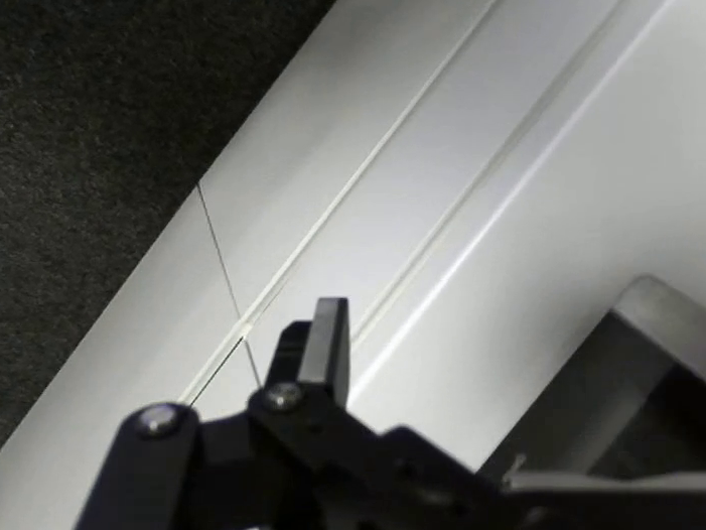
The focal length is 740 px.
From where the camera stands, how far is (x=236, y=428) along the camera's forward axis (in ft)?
0.383

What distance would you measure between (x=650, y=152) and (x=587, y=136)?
0.042 metres

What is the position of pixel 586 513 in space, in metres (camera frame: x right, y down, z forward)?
(0.030, 0.032, 0.094)

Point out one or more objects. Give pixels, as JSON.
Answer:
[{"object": "microwave", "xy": [583, 392]}]

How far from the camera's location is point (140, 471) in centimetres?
9.9

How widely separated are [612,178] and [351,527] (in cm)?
40.4

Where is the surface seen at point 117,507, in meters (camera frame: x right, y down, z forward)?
(-0.028, 0.029, 0.093)

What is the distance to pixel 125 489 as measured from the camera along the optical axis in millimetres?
96

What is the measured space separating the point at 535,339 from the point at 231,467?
403 millimetres

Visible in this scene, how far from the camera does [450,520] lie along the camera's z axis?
8.5cm

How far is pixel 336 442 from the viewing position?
105 mm

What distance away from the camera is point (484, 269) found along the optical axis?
0.475 meters

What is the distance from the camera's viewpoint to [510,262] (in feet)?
1.550

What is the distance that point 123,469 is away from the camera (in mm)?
100
